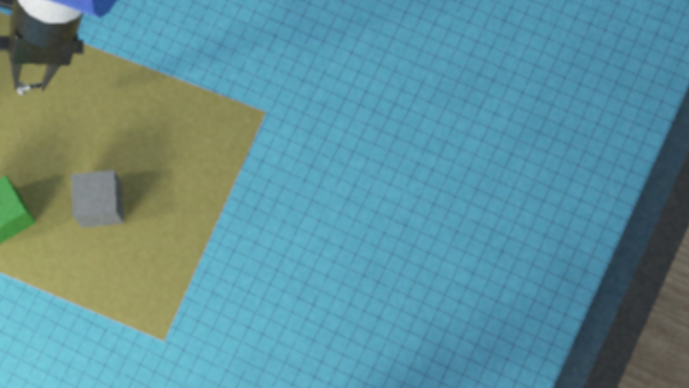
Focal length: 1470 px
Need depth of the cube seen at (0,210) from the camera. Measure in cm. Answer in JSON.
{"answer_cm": 155}
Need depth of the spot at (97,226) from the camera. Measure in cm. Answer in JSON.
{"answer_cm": 160}
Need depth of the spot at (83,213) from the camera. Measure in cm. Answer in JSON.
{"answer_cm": 155}
